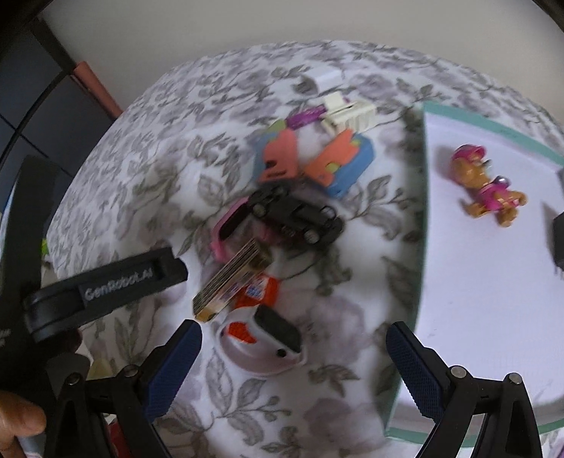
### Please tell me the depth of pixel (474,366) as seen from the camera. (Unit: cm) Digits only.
10.2

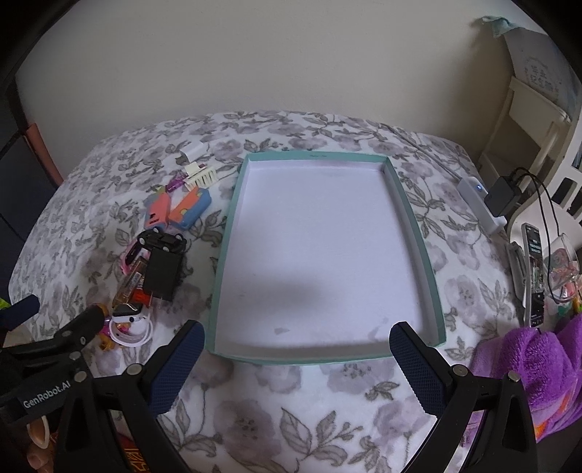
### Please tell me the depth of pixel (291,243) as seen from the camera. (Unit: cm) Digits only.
26.8

